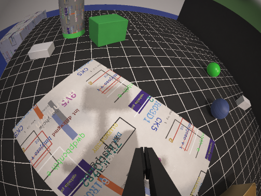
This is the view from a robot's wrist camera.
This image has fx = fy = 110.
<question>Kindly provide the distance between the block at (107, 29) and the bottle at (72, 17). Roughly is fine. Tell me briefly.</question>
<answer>About 4 inches, straight-line.</answer>
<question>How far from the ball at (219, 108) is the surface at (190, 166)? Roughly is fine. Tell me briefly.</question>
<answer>About 5 inches.</answer>
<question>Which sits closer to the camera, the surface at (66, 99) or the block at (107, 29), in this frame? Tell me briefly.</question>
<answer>Looks like the surface at (66, 99).</answer>
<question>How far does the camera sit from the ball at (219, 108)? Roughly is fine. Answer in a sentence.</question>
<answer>I'd estimate 7 inches.</answer>
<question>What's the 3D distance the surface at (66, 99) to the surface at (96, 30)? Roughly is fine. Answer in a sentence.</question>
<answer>I get 6 inches.</answer>
